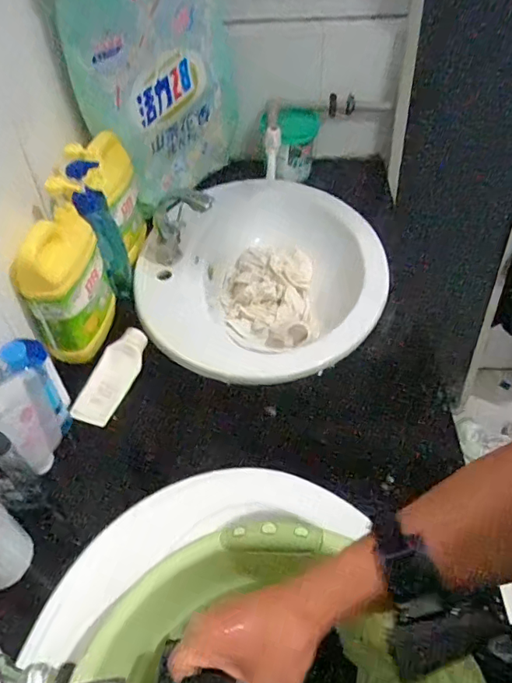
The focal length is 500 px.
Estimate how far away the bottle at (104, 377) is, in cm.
76.0
